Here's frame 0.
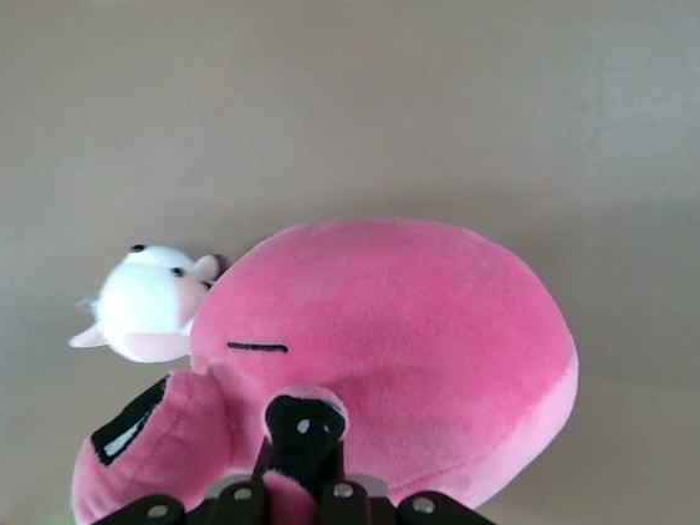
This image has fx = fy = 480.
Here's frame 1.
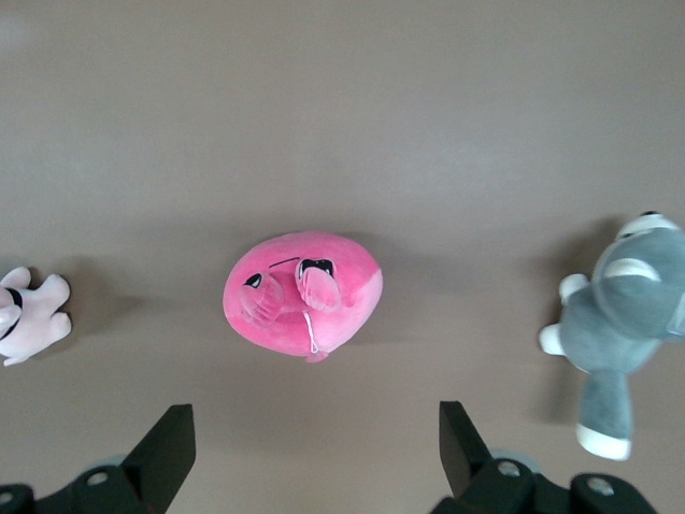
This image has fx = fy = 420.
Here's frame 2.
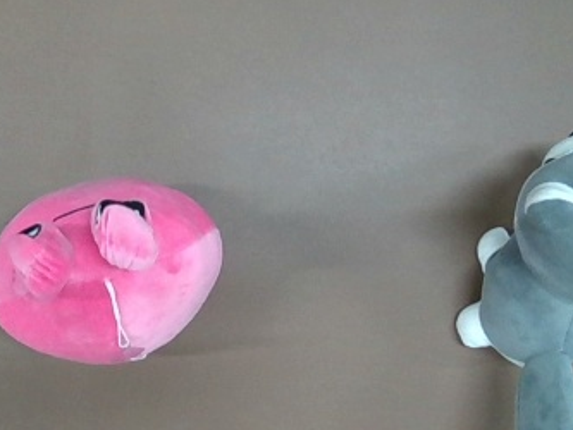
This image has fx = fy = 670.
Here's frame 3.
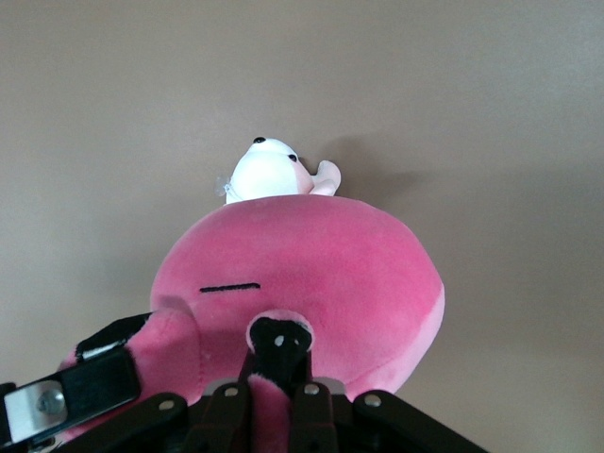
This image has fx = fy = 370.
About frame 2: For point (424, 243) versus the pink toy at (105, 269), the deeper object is point (424, 243).
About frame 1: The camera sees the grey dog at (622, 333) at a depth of 18 in.
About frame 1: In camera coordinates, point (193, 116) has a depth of 22 in.
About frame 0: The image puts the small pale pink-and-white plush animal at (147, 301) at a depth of 17 in.
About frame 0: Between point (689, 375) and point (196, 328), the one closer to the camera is point (196, 328).
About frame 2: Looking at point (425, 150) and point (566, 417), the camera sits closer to point (566, 417).
